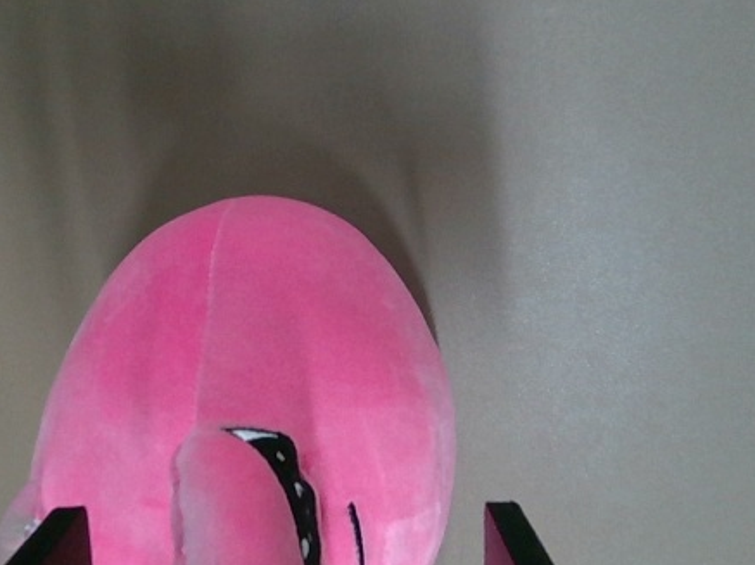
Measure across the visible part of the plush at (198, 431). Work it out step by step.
True size ≈ 13.9 cm
Edge pixels: (57, 375), (443, 530)
Apparent size = sqrt((443 - 57)^2 + (530 - 375)^2) = 416 px
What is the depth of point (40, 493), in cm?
20.3
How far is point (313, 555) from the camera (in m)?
0.17
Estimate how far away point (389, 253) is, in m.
0.30
